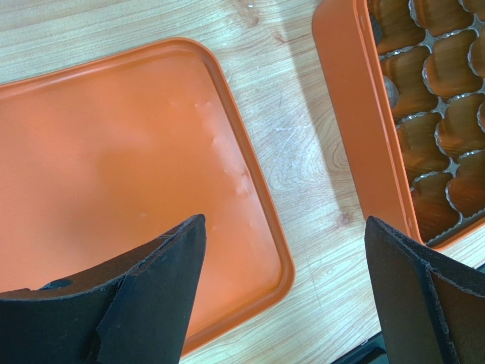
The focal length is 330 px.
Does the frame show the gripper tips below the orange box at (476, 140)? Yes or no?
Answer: Yes
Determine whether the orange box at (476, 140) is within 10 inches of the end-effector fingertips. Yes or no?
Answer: Yes
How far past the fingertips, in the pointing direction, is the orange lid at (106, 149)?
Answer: 5.6 centimeters
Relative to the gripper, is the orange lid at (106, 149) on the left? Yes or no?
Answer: Yes
